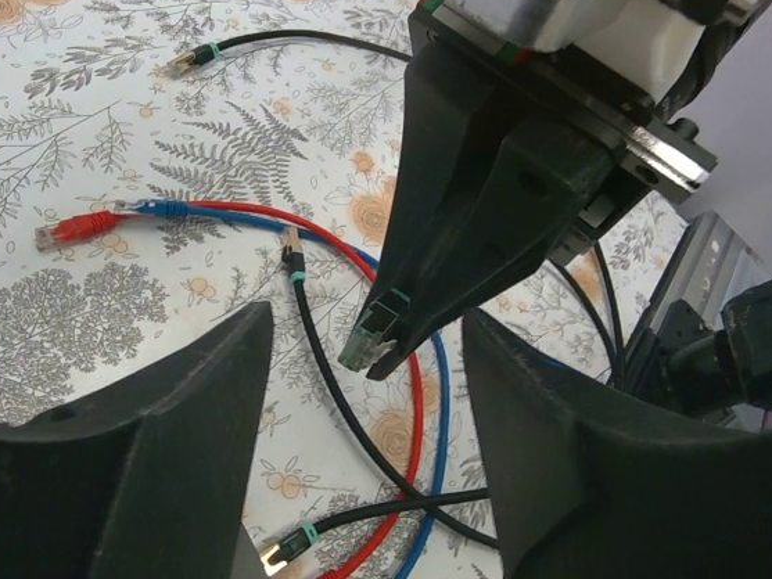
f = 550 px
I need the approach-axis distance from the fingertips to the red plug at (78, 229).
(1) 92 millimeters
(2) 186 millimeters
(3) 131 millimeters
Answer: 3
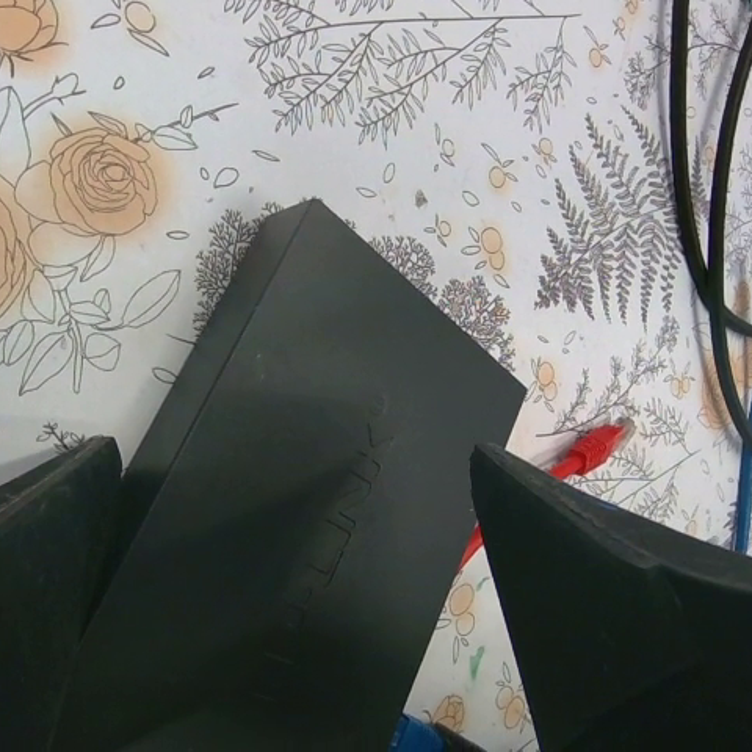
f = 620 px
I need the approach-axis distance from the fingertips to the red plug at (596, 447).
(1) 58 millimeters
(2) 111 millimeters
Answer: 1
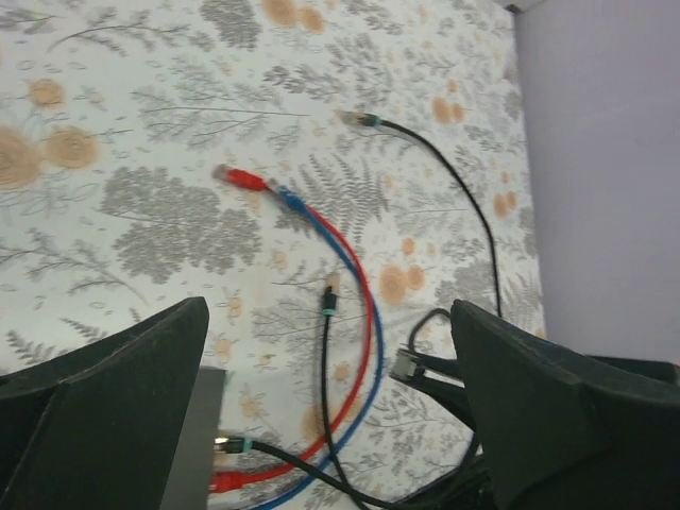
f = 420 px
I need the approach-axis distance from the fingertips to the floral table cover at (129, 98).
(1) 866 millimeters
(2) 213 millimeters
(3) 106 millimeters
(4) 430 millimeters
Answer: 2
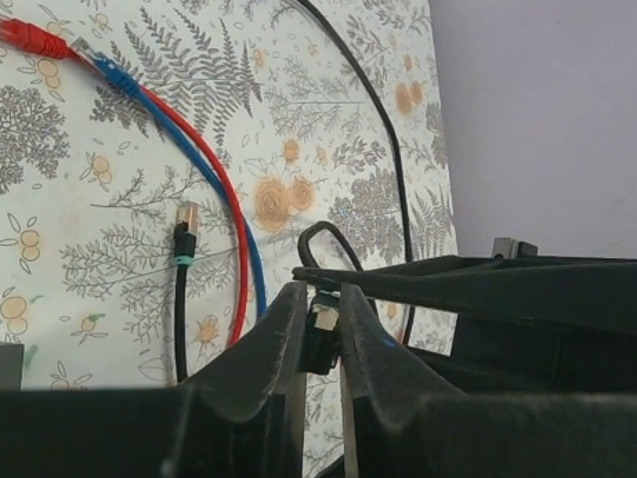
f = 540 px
I need the approach-axis distance from the fingertips to the red plug.
(1) 174 millimeters
(2) 102 millimeters
Answer: 1
